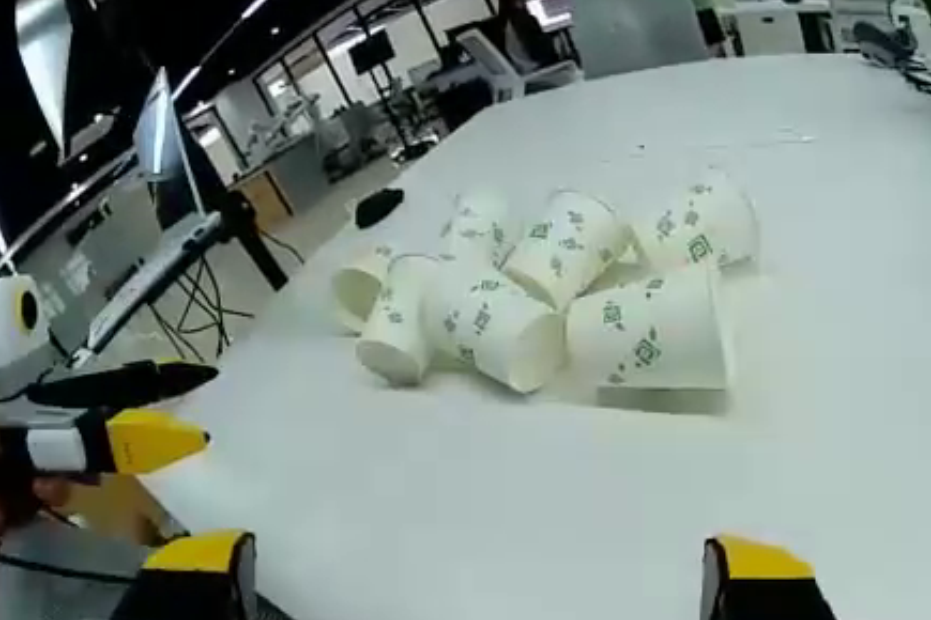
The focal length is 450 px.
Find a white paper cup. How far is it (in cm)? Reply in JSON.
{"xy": [394, 347], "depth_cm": 30.9}
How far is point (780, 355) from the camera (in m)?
0.222
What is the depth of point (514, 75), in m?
1.956
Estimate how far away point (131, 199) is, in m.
4.431
